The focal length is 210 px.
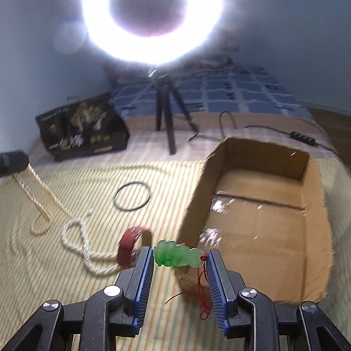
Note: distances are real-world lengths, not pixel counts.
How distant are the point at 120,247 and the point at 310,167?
0.32m

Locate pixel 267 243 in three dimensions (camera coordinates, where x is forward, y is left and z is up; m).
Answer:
(0.254, -0.128, -0.091)

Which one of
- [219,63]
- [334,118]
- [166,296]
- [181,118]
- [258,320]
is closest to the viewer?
[258,320]

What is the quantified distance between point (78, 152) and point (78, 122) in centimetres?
8.1

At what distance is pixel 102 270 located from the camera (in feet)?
0.83

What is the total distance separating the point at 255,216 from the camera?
0.29 meters

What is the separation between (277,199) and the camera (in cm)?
30.9

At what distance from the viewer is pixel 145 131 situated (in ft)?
1.87

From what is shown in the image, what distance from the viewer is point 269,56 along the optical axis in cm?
131.7

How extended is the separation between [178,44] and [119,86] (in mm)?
909

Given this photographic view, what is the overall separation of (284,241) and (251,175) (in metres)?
0.14

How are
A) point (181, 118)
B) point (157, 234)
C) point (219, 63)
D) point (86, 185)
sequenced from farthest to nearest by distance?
point (219, 63)
point (181, 118)
point (86, 185)
point (157, 234)

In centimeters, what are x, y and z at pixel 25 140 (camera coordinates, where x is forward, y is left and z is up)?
(60.9, 55.0, 14.6)

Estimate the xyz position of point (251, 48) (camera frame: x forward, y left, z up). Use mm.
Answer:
(1307, -583, 1014)

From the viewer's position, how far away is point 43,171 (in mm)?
491

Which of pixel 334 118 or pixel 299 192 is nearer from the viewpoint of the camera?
pixel 299 192

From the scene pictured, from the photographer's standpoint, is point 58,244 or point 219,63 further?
point 219,63

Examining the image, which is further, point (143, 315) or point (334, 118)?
point (334, 118)

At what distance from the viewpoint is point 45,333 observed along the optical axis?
4.4 centimetres

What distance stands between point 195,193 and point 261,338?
0.22m

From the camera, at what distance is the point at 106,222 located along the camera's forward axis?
12.83 inches

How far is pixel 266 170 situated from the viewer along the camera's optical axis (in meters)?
0.36

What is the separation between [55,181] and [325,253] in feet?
1.77
